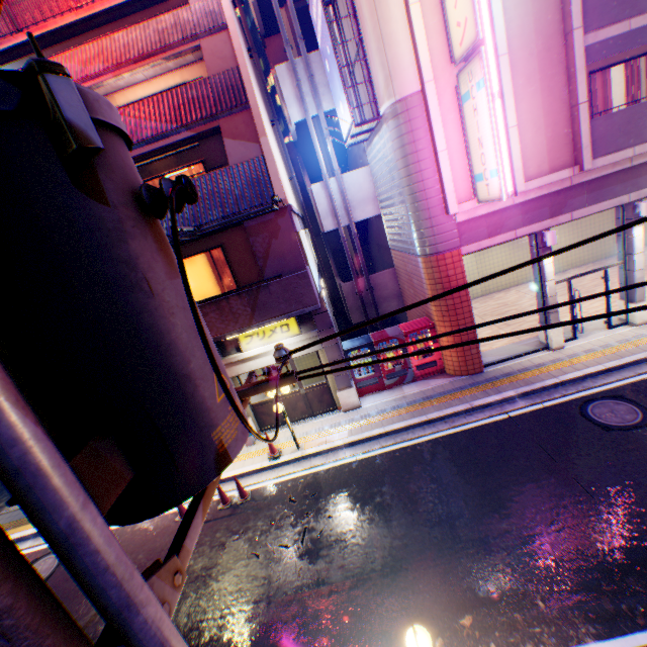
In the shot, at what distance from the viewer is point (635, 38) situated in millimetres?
8609

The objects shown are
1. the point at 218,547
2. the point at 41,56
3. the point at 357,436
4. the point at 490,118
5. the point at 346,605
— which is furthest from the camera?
the point at 357,436

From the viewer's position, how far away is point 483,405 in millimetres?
9961

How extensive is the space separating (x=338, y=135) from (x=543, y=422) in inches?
633

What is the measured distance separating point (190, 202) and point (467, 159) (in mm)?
10345

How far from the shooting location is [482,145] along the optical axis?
8344mm

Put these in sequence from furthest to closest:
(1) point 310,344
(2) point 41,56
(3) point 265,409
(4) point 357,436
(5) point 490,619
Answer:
(3) point 265,409 → (4) point 357,436 → (5) point 490,619 → (1) point 310,344 → (2) point 41,56

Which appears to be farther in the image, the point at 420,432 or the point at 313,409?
the point at 313,409

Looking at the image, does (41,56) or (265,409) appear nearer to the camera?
(41,56)

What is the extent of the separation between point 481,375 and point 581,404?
114 inches

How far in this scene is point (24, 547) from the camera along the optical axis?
10.6m

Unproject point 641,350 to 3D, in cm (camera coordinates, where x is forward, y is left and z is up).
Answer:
(994, -977, -82)

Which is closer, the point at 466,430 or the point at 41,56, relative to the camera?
the point at 41,56

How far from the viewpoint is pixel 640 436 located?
24.6 ft

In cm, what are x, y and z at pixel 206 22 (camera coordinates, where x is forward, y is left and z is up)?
(1136, 410, 1056)

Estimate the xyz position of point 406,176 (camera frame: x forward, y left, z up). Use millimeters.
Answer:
(9953, -2566, 4526)

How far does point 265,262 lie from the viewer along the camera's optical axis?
9.46 metres

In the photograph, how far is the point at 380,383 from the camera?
1220 centimetres

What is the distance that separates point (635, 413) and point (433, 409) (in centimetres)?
488

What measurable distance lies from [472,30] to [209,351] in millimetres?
9947

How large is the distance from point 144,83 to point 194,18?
2984 millimetres

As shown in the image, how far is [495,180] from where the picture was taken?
27.1 ft

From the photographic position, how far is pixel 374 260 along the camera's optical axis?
20828mm
